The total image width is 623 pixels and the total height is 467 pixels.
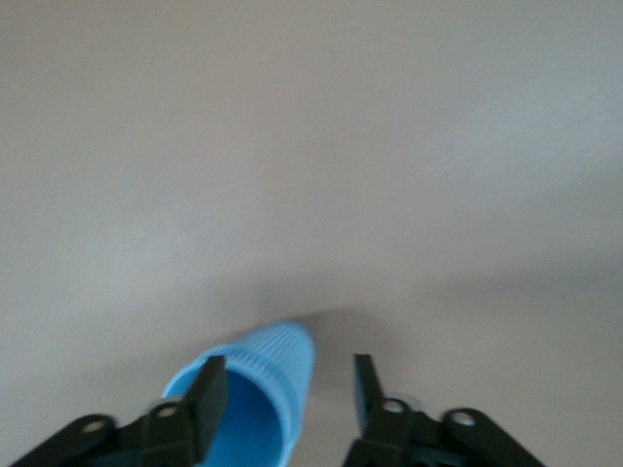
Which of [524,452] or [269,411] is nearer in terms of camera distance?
[524,452]

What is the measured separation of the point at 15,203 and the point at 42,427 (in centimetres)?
23.9

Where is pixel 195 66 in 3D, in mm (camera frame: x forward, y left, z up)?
(339, 108, 153)

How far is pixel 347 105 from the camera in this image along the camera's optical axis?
316mm

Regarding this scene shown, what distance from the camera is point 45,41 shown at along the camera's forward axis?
1.216 ft

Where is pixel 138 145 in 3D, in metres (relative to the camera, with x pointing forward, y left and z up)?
(0.356, 0.166, 0.085)

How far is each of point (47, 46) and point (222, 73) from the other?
19.1 cm

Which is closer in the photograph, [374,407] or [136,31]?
[374,407]

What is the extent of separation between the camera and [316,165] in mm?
323

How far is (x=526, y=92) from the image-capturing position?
0.942ft

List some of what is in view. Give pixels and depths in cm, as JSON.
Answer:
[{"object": "ribbed blue cup", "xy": [277, 376], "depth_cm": 21.8}]

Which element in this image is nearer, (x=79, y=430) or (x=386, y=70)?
(x=79, y=430)

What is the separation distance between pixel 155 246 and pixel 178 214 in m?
0.040

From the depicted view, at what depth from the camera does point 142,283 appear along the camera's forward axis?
363mm

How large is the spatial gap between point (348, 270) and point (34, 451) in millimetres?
251

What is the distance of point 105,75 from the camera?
0.359m

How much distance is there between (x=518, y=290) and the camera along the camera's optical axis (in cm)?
29.7

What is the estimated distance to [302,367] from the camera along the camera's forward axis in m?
0.274
